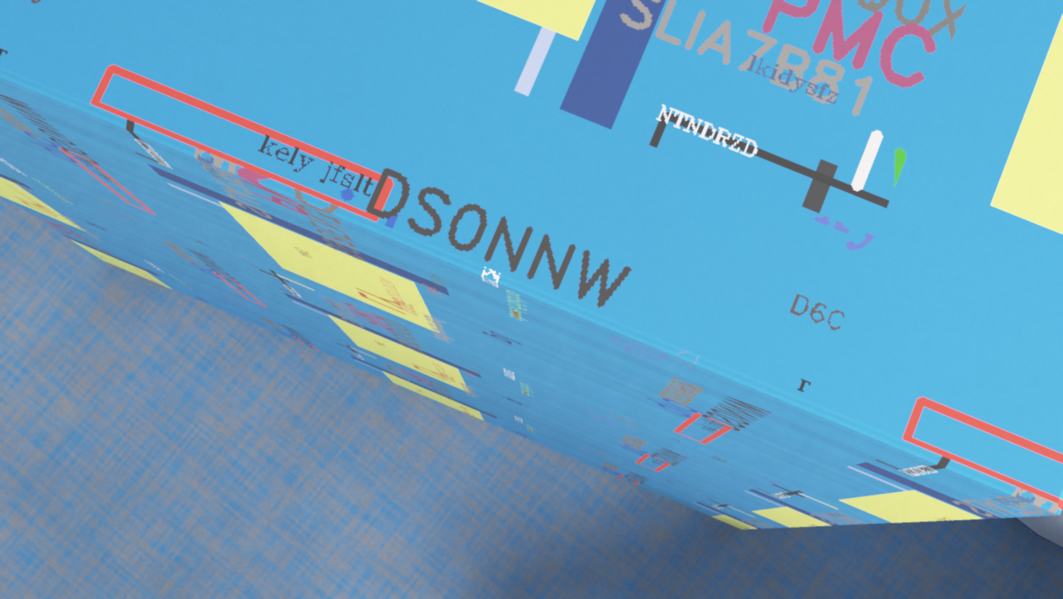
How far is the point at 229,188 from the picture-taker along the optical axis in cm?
14.6

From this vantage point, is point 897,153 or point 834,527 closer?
point 897,153

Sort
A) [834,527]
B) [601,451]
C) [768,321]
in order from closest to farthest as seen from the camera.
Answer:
[768,321]
[601,451]
[834,527]

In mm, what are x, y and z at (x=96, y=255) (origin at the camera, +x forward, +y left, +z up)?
(343, 103, 10)

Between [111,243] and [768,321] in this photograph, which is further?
[111,243]

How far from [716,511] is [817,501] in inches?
4.39

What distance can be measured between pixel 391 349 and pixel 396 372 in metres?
0.051

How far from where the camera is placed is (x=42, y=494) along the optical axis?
342mm

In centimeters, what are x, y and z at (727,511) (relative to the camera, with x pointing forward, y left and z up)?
(30.1, -4.1, -4.4)

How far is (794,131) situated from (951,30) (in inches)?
0.71

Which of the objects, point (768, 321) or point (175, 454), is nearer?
point (768, 321)

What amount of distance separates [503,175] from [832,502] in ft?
0.287

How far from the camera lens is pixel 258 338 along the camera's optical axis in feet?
1.139

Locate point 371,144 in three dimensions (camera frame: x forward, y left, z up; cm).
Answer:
(13.5, 1.5, 1.5)

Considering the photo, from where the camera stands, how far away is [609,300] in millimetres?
133

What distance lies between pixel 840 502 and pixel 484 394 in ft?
0.290

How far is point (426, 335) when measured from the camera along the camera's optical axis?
0.678ft

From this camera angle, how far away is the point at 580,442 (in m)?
0.284

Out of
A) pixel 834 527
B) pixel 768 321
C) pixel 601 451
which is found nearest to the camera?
pixel 768 321

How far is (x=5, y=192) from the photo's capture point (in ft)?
0.890

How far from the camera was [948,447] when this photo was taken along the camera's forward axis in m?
0.130

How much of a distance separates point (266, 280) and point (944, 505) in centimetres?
11.3

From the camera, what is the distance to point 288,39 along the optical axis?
137mm
